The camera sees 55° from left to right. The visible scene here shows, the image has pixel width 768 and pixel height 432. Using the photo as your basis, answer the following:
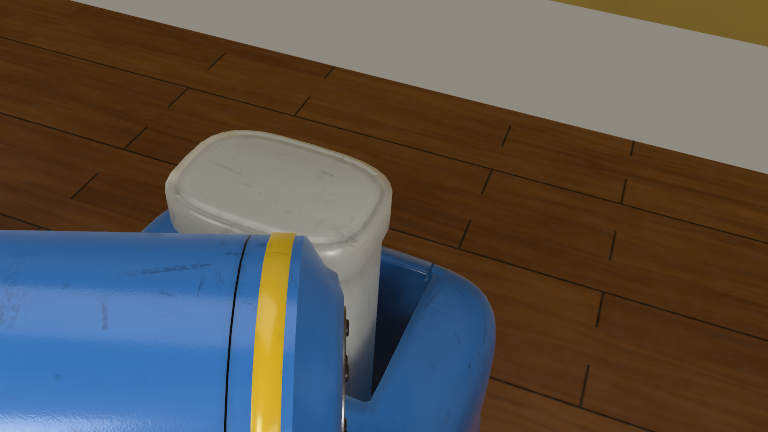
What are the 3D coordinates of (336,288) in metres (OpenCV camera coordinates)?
(-0.017, 0.026, 0.262)

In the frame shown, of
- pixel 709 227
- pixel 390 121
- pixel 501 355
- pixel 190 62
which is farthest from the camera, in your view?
pixel 190 62

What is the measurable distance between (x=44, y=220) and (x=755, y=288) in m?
2.16

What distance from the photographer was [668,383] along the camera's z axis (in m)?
1.93

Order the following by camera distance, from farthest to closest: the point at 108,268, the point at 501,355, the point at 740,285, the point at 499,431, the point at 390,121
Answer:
the point at 390,121, the point at 740,285, the point at 501,355, the point at 499,431, the point at 108,268

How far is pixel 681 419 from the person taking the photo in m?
1.85

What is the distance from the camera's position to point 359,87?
2876 millimetres

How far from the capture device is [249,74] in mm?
2902

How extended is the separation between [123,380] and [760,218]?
2.58 meters

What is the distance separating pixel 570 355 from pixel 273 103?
1.45 metres

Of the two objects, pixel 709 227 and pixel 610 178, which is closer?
pixel 709 227

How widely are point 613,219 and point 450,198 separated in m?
0.53

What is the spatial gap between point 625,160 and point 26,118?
2141mm

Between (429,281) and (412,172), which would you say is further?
(412,172)

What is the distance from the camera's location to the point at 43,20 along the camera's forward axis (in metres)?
3.12

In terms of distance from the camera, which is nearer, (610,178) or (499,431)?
(499,431)

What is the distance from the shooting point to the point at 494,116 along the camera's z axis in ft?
9.12

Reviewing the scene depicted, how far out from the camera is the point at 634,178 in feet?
8.37

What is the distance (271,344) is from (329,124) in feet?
8.19

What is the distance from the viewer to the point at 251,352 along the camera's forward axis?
22.6cm

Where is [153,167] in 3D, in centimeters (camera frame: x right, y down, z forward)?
(-77.1, -16.2, 245.8)

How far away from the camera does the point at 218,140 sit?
19.47 inches

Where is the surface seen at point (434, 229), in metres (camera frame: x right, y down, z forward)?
(0.159, 0.042, 2.311)
